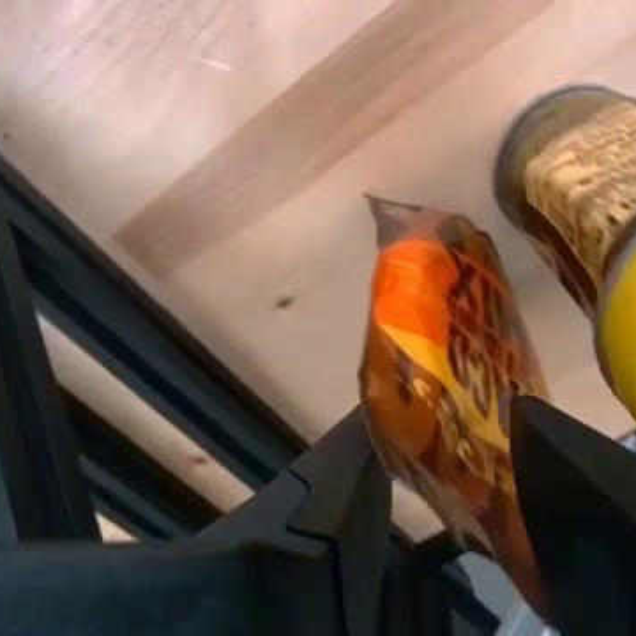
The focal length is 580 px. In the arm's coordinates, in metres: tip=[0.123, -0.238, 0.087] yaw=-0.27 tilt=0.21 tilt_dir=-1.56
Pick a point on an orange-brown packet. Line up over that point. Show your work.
Orange-brown packet: at (449, 361)
Spot straight below the gripper: (442, 424)
Offset right in the picture ~ 0.001 m
Offset up in the picture ~ 0.011 m
Picture right, in the arm's axes = (cos(yaw), sin(yaw)) = (cos(-0.27), sin(-0.27)) = (0.964, -0.267)
Picture up, in the arm's axes = (-sin(yaw), cos(yaw)) = (0.267, 0.964)
Move = offset right * picture right + offset up * picture up = 0.001 * (0.964, -0.267) + 0.011 * (0.267, 0.964) = (0.004, 0.010) m
Goal = tip + move = (0.123, -0.238) + (0.004, 0.010) = (0.127, -0.228) m
Distance to move = sqrt(0.004**2 + 0.010**2) = 0.011 m
Lined up already (within 0.02 m)? 0.011 < 0.02, so yes
